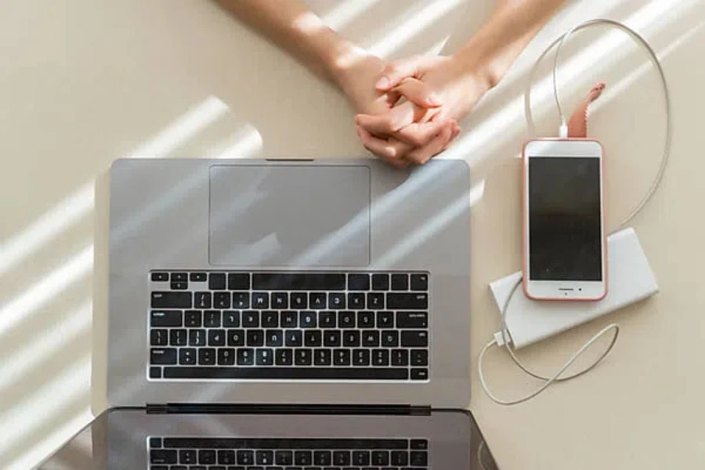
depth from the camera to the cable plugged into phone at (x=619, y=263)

1131 millimeters

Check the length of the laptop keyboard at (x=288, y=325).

274 millimeters

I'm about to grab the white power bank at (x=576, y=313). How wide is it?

81 millimeters

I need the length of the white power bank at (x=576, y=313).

151 millimeters

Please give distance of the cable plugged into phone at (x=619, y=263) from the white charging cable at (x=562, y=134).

140 millimeters

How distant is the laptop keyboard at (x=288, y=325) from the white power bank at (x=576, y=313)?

284 millimeters

